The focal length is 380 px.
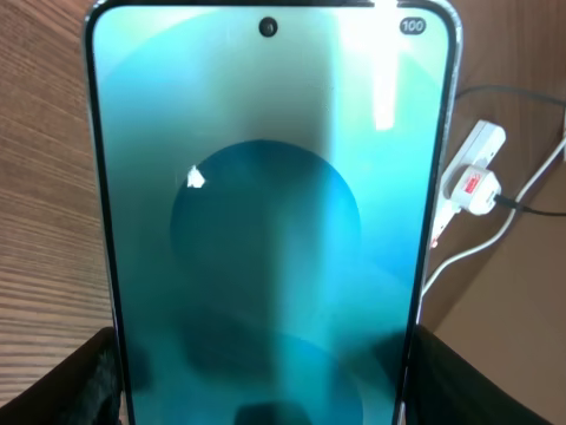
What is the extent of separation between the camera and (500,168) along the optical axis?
23.20 inches

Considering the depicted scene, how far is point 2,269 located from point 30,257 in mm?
14

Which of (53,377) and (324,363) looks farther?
(324,363)

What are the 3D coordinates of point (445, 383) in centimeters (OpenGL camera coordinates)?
(2.9, -3.0, -6.9)

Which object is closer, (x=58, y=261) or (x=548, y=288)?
(x=58, y=261)

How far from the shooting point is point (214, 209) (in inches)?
3.08

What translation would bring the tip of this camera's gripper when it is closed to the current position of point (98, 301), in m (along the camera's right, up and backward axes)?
(-0.117, -0.025, -0.152)

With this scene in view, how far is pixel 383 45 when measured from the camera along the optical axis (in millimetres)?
71

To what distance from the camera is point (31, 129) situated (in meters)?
0.175

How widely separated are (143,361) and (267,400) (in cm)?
3.1

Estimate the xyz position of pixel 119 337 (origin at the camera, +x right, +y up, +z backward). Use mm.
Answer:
(-37, -28, -83)

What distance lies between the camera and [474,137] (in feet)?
1.536

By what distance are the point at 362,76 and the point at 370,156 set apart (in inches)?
0.60

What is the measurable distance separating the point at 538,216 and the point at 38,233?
34.53 inches

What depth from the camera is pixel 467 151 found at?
46.9 centimetres

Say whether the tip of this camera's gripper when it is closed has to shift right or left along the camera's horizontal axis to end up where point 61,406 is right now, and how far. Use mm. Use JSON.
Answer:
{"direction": "left", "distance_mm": 31}

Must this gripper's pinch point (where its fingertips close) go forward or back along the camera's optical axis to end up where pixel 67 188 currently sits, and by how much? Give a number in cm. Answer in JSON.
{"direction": "forward", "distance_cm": 10.4}

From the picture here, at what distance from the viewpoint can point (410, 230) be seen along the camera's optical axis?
0.081 m

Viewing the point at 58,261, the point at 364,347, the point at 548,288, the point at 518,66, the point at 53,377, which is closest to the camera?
the point at 53,377

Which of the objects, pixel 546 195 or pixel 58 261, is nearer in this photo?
pixel 58 261

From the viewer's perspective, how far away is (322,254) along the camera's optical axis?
8.3 cm

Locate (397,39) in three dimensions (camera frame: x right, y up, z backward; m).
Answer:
(0.021, 0.031, -0.070)

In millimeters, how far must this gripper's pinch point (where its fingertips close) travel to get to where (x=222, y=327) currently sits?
14

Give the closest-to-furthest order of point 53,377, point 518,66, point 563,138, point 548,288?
point 53,377 → point 518,66 → point 563,138 → point 548,288

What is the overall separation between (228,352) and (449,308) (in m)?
0.825

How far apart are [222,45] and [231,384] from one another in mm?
75

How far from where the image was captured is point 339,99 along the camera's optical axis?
0.241 feet
